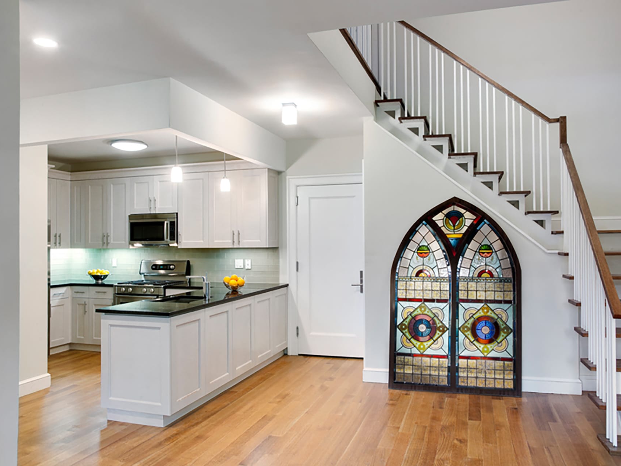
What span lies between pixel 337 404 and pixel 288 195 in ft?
8.71

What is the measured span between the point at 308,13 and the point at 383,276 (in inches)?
108

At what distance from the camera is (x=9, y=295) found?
2.18m

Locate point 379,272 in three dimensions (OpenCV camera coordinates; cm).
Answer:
(69, 40, 468)

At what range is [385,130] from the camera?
15.6ft

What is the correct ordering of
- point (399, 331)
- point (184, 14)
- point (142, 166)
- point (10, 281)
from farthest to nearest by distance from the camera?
point (142, 166), point (399, 331), point (184, 14), point (10, 281)

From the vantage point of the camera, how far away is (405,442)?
128 inches

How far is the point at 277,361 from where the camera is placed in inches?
217

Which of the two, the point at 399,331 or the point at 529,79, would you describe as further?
the point at 529,79

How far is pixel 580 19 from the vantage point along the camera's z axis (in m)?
5.20

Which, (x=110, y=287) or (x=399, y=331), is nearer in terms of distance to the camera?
(x=399, y=331)

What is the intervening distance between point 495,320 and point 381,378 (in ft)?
3.99

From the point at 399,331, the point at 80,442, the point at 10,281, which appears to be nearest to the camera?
the point at 10,281

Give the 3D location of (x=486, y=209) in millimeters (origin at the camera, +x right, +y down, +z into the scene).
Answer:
(1635, -221, 4348)

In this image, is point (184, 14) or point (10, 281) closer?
point (10, 281)

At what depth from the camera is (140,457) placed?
10.1 feet

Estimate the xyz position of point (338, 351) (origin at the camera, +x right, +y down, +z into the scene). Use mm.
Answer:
(336, 1396, 5554)

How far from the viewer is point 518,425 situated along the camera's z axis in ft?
11.5

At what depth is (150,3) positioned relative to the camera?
96.5 inches

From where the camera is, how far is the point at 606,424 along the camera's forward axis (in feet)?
9.75

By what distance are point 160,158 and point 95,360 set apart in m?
2.60

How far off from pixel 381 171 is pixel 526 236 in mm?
1484

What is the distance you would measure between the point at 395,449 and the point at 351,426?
49 centimetres
